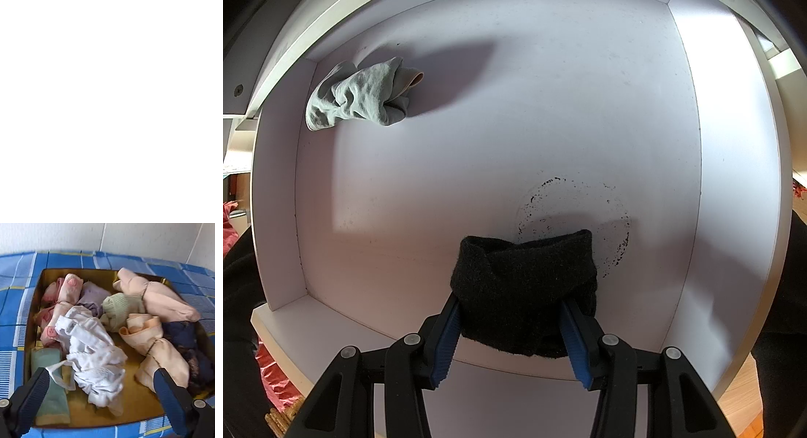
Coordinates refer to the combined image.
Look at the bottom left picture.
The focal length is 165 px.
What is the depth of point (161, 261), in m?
0.573
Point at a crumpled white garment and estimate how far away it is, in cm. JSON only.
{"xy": [94, 360], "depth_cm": 20.7}
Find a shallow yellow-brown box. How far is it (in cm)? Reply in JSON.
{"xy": [34, 309], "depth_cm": 28.4}
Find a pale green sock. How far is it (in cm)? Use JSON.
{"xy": [119, 304], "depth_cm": 27.6}
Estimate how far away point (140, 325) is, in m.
0.259
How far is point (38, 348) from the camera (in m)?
0.246
